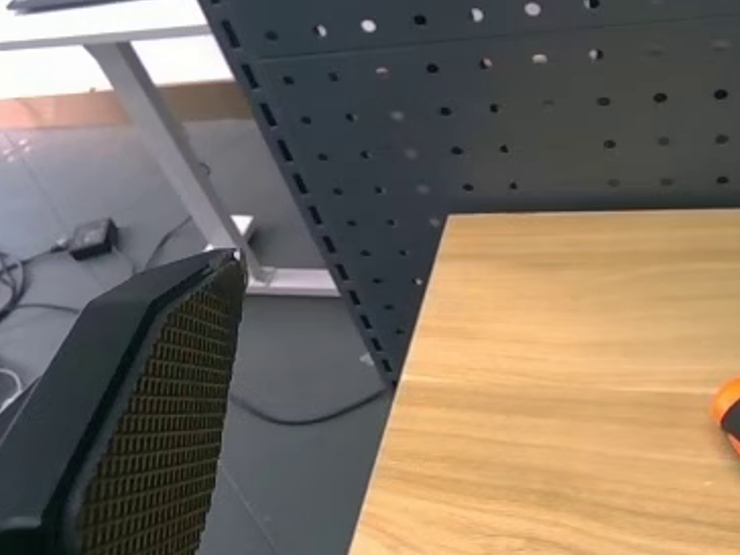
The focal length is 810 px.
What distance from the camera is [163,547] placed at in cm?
7.8

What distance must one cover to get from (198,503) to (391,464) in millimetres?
244

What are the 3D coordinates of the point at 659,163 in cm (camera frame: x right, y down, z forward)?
(13.2, -5.2, 35.3)

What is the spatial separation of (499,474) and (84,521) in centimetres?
25.5

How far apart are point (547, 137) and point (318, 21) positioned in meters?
0.117

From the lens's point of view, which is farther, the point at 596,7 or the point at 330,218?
the point at 330,218

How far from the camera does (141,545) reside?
0.242 ft

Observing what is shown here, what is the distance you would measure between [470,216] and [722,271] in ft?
0.426

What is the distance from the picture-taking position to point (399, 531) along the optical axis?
0.996ft

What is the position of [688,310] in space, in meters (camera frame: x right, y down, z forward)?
(0.132, 0.014, 0.325)

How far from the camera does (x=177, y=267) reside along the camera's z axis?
0.306 ft

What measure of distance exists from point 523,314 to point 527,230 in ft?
0.172

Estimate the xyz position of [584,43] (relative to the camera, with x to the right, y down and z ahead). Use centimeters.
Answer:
(8.9, -9.7, 31.8)

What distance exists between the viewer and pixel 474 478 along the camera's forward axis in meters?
0.307

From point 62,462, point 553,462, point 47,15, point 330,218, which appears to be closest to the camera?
point 62,462

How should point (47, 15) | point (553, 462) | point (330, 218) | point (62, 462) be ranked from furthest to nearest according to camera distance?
point (47, 15) → point (330, 218) → point (553, 462) → point (62, 462)

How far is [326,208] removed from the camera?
45.6 centimetres

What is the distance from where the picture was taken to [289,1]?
1.151 ft

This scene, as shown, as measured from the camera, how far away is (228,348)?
0.330 ft

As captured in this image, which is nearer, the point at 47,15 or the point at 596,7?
the point at 596,7

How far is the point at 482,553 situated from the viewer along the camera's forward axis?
286mm

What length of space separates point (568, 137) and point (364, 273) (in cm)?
17.5

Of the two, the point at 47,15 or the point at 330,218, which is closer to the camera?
the point at 330,218
